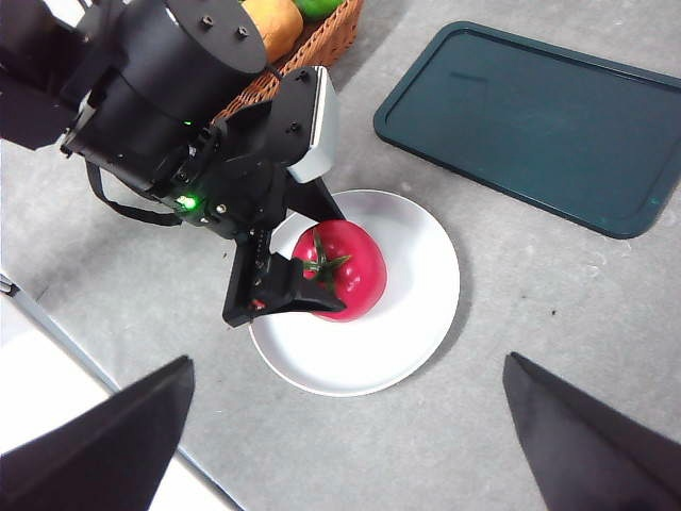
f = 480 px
Depth-wise, how much farther is the spot at 206,275 than the spot at 383,313 in cm?
Answer:
about 6.8cm
Say the depth of the spot at 50,79. Answer in cm.
Answer:
about 21.8cm
camera to the spot at 121,229 distance pls
Answer in cm.
Answer:
about 52.3cm
Hey, which is nearer the camera, the spot at 536,329 or the spot at 131,203?
Answer:
the spot at 536,329
distance camera the spot at 463,369
Answer in cm.
Answer:
about 36.8cm
Length of the straight line joining the spot at 463,369 and the spot at 50,79 in cm?
Answer:
about 31.7cm
